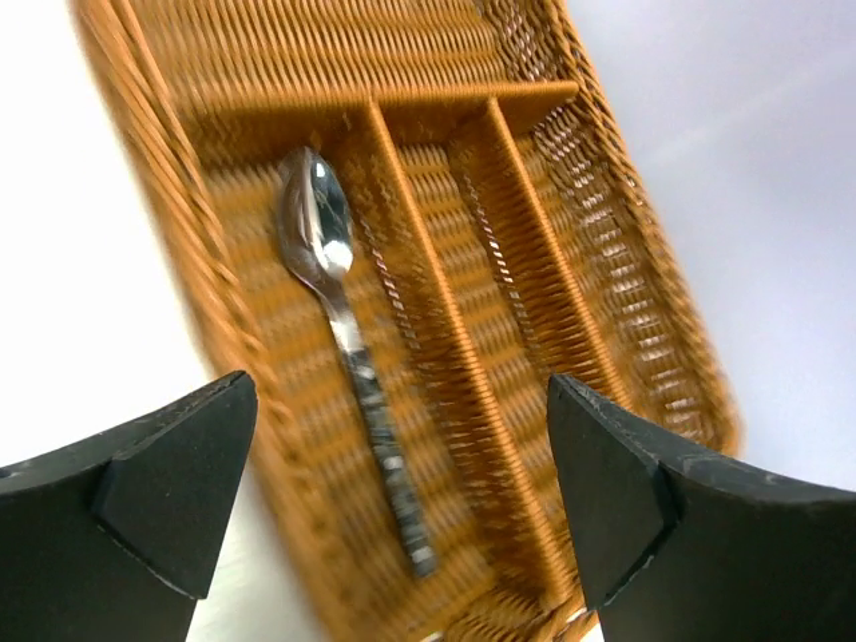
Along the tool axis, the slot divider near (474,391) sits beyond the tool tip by 5.4 cm.
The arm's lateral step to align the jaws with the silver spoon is 4.5 cm to the left.
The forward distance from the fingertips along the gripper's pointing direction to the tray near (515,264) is 15.2 cm.
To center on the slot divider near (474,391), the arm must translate right.
